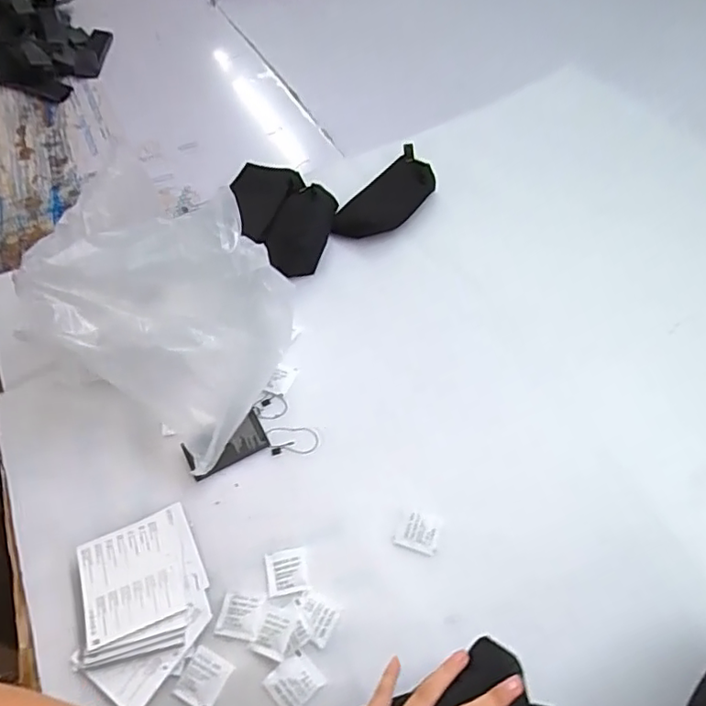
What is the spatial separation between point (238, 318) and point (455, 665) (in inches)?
14.94

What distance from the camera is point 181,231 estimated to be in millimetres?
551

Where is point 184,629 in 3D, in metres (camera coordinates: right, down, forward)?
(-0.152, 0.249, 0.517)

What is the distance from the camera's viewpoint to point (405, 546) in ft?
1.874

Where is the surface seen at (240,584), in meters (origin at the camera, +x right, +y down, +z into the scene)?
(-0.108, 0.223, 0.553)

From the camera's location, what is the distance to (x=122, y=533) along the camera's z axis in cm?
56.9

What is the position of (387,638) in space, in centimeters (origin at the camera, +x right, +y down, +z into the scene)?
(3.1, 26.0, 52.4)

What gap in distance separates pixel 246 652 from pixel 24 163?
95.8 centimetres

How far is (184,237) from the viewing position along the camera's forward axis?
554 mm

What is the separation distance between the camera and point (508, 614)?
0.533 meters

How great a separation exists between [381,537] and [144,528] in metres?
0.238

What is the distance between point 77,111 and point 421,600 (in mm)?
1129

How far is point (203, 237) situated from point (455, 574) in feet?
1.332

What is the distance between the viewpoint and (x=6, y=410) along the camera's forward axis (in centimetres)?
70.3

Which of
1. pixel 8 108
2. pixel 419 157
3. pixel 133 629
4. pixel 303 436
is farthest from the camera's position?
pixel 8 108

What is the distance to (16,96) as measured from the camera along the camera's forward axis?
3.919 ft

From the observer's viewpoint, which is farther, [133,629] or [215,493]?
[215,493]

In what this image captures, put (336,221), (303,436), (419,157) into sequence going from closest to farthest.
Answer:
(303,436) < (336,221) < (419,157)

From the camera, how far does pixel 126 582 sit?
0.540 meters

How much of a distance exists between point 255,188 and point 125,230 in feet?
1.314

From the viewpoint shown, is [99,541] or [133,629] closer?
[133,629]

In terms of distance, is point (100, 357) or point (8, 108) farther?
point (8, 108)

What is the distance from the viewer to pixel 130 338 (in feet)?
1.899
